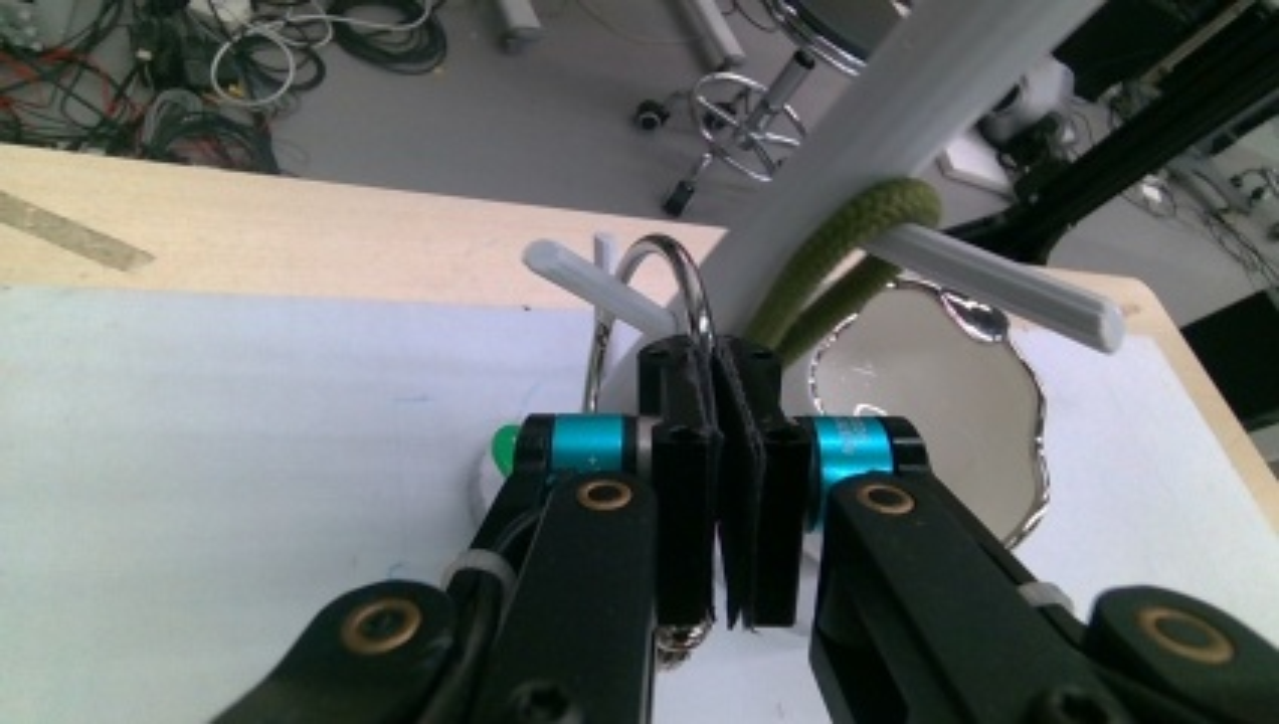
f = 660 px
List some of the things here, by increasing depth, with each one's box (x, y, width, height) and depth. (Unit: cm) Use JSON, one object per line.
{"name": "green rope", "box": [745, 178, 196, 187], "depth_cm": 14.2}
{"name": "silver-rimmed bowl", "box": [784, 278, 266, 268], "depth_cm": 30.7}
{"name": "rolling stool", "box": [633, 0, 266, 217], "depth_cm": 142.1}

